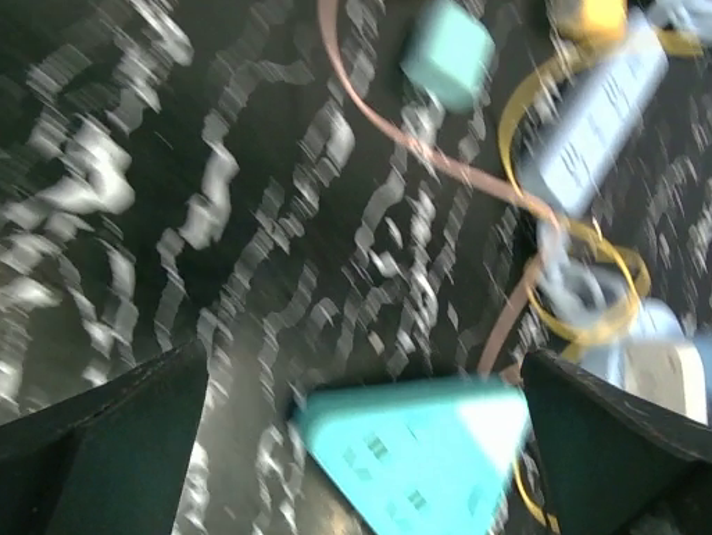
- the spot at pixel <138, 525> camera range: 10 centimeters.
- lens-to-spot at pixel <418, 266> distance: 34 centimeters.
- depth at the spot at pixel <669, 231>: 46 centimeters.
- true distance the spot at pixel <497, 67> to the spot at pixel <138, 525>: 36 centimeters.
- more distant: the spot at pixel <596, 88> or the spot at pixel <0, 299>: The spot at pixel <596, 88>.
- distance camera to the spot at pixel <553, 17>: 40 centimeters.
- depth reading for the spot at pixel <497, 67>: 38 centimeters.
